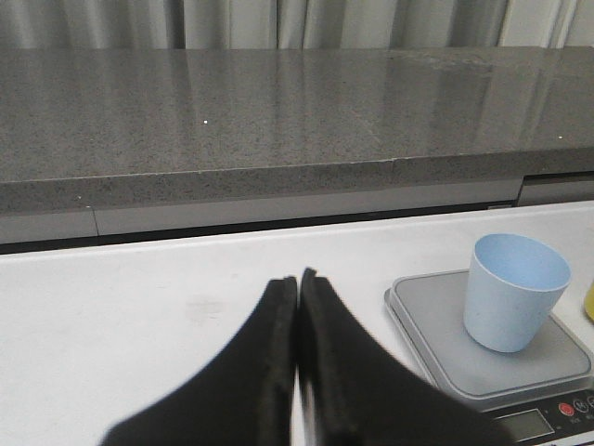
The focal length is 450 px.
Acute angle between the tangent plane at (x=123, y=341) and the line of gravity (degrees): 90
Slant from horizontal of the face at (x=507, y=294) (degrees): 81
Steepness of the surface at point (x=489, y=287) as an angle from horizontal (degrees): 81
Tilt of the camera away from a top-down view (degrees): 56
